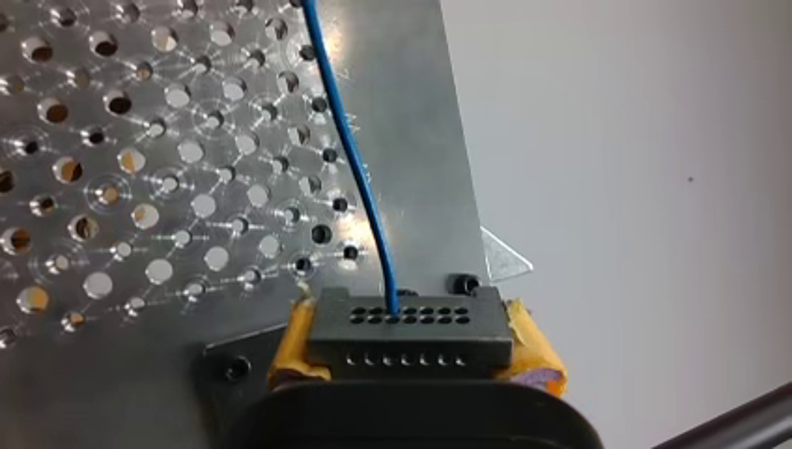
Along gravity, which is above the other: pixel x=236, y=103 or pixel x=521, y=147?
Pixel x=236, y=103.
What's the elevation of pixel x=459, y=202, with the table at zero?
1.4 inches.
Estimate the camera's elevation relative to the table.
10.0 inches.
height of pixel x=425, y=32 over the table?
1.3 inches.
